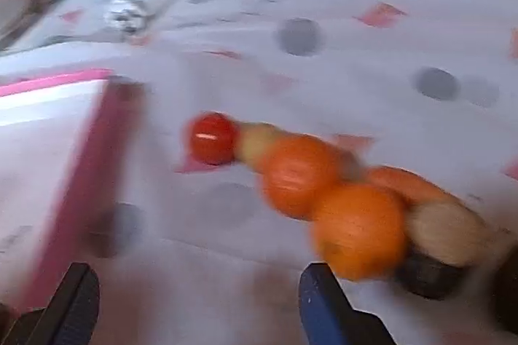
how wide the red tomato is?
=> 1.1 inches
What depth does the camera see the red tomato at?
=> 9.2 inches
